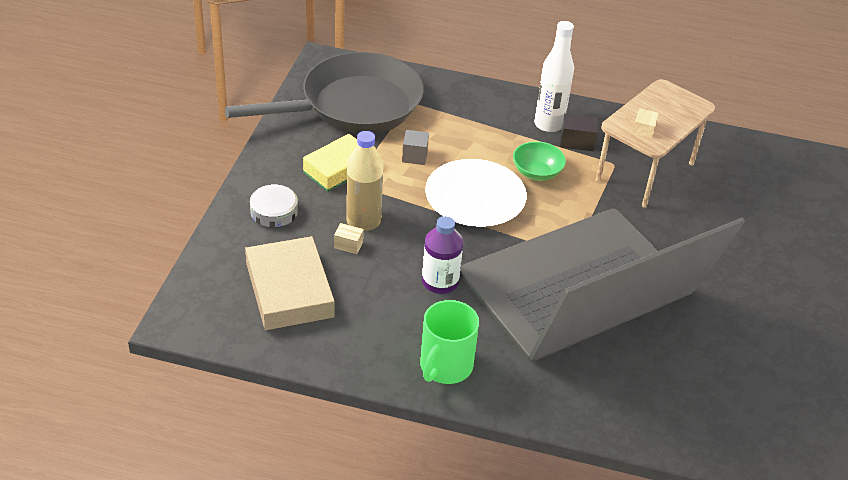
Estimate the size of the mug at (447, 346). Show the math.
Actual span ≈ 13.2 cm
Edges: (444, 383), (453, 300)
Apparent span = sqrt((453 - 444)^2 + (383 - 300)^2) = 83 px
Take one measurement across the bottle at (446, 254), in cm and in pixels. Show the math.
Actual span ≈ 6.3 cm
Edges: (424, 253), (461, 256)
Apparent span = sqrt((461 - 424)^2 + (256 - 253)^2) = 37 px
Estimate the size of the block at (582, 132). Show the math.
Actual span ≈ 6.8 cm
Edges: (561, 130), (596, 134)
Apparent span = sqrt((596 - 561)^2 + (134 - 130)^2) = 35 px
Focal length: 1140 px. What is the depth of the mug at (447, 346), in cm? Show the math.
Distance = focal length * actual span / apparent span = 1140 * 13.2 / 83 = 181.3 cm
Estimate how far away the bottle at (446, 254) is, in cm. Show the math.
Distance = focal length * actual span / apparent span = 1140 * 6.3 / 37 = 194.1 cm
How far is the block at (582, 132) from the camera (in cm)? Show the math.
Distance = focal length * actual span / apparent span = 1140 * 6.8 / 35 = 221.5 cm
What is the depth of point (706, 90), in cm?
389.4
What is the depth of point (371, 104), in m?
2.303
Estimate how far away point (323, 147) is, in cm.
214.3
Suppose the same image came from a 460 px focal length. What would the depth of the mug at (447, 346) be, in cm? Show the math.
Distance = focal length * actual span / apparent span = 460 * 13.2 / 83 = 73.2 cm
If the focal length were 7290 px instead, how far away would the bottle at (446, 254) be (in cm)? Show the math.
Distance = focal length * actual span / apparent span = 7290 * 6.3 / 37 = 1241.3 cm
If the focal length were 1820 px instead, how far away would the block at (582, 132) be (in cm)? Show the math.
Distance = focal length * actual span / apparent span = 1820 * 6.8 / 35 = 353.6 cm
